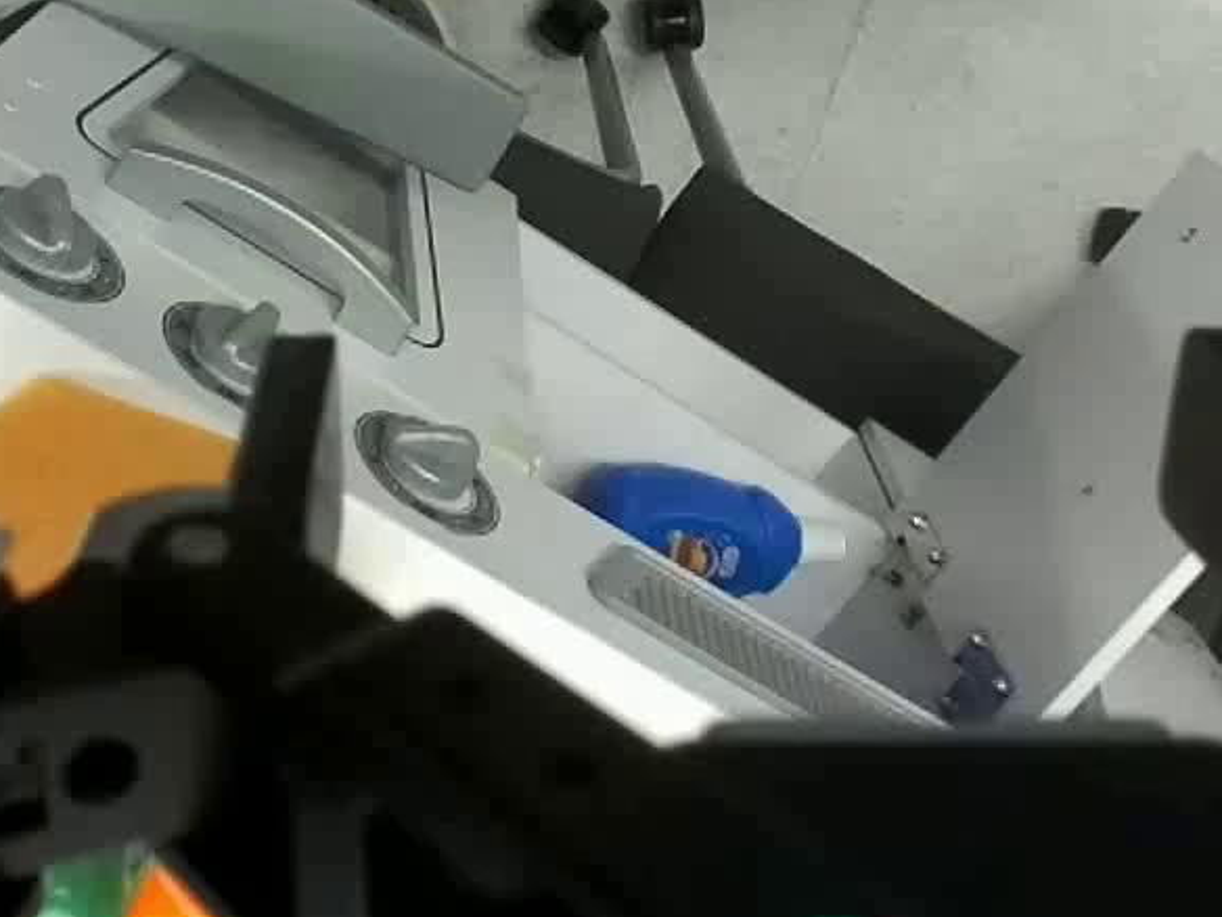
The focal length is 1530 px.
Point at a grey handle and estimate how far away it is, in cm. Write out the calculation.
Position in the image: (160, 179)
Edge pixels: (131, 150), (411, 322)
Size in pixels = √((411 − 131)² + (322 − 150)²) = 329 px
Actual size ≈ 12.2 cm
Distance = focal length × actual size / size in pixels = 1530 × 12.2 / 329 = 56.7 cm
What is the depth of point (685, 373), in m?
0.854
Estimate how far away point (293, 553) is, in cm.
11.5
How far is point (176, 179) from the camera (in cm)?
56.6
